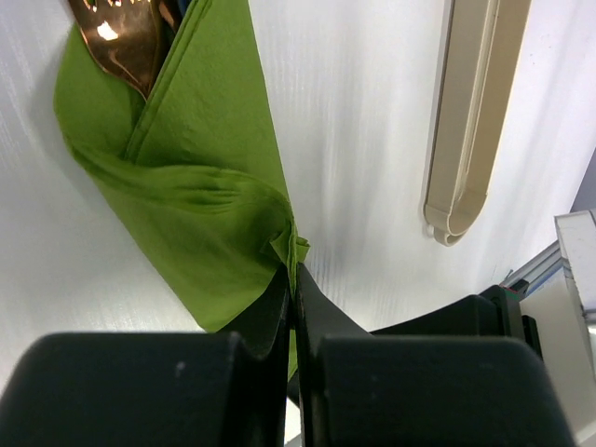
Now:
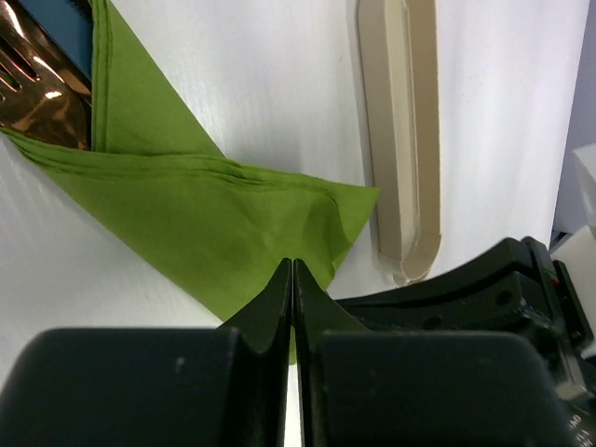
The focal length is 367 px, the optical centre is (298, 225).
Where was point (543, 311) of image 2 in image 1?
moved
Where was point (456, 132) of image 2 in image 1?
[516, 94]
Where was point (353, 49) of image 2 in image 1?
out of view
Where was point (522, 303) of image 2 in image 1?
moved
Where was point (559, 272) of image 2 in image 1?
moved
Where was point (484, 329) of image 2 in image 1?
moved
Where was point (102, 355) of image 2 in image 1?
on the gripper
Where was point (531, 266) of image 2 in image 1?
moved
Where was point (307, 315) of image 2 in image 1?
on the gripper
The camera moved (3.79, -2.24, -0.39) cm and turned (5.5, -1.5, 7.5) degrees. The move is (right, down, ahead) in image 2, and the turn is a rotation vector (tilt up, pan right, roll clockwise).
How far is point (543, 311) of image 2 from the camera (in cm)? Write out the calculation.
In image 1: it moved, so can't triangulate
Depth: about 13.3 cm
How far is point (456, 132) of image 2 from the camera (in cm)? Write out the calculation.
In image 1: (516, 94)
Lens distortion: small
Without the rotation = (516, 94) rotated by (-5.5, 1.5, -7.5) degrees = (505, 104)
Disparity in x = 505 - 456 = 49 px
Pixels from centre = 505 - 298 = 207 px
Depth = (focal length * move right - pixels from centre * move ahead) / disparity = (367 * 3.79 - 207 * (-0.39)) / 49 = (1390.93 - (-80.73)) / 49 = 1471.66 / 49 = 30.0 cm
